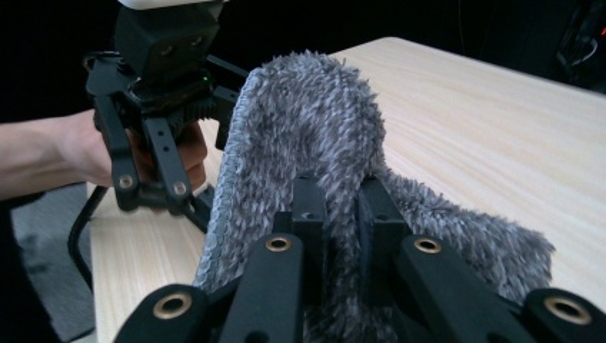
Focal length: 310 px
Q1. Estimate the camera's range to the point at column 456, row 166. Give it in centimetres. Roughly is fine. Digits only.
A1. 32

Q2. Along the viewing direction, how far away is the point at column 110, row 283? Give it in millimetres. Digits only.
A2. 256

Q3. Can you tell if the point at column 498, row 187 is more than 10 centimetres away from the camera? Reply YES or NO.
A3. YES

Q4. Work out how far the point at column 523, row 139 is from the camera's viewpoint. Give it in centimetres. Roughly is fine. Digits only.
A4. 35

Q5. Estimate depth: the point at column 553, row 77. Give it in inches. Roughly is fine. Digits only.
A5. 56

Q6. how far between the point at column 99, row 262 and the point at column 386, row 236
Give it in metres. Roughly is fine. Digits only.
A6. 0.29

